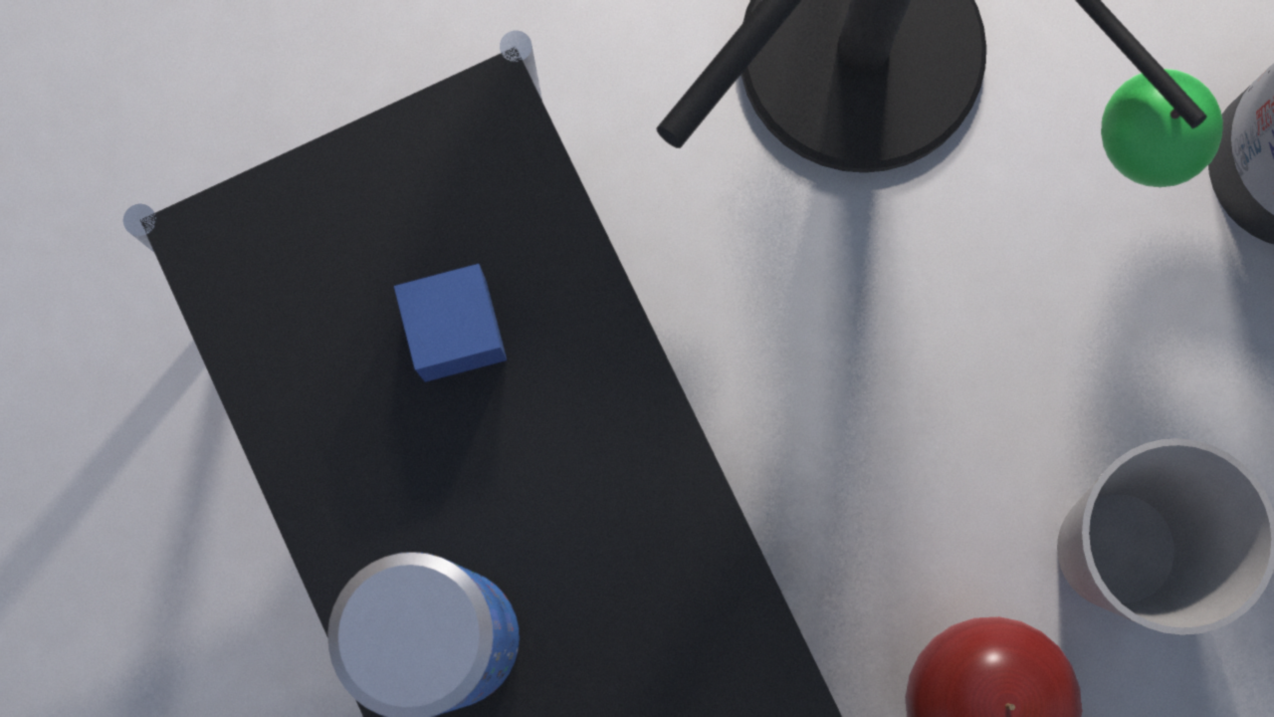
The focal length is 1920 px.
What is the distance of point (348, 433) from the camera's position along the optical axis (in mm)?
756

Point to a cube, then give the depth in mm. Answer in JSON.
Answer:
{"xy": [450, 323], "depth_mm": 729}

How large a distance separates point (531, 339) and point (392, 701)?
7.70 inches

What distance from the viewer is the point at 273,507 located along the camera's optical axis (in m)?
0.752

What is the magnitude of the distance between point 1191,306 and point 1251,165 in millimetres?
83

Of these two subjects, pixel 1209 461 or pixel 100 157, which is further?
pixel 100 157

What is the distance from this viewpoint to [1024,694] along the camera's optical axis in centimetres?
85.6

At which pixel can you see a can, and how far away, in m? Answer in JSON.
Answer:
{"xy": [421, 636], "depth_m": 0.611}

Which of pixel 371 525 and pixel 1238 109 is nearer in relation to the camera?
pixel 371 525

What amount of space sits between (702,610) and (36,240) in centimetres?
42.5

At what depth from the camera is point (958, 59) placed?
962 millimetres

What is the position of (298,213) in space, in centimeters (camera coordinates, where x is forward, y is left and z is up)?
(77.0, 13.6, 5.8)

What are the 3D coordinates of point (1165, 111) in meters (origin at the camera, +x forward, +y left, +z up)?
(0.677, -0.186, 0.087)

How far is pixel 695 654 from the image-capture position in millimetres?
743

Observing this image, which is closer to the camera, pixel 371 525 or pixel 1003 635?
pixel 371 525

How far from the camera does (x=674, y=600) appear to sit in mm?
746

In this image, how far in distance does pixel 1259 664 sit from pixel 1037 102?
0.298 metres

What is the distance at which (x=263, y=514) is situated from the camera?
0.944 metres

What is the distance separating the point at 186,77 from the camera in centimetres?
97.8
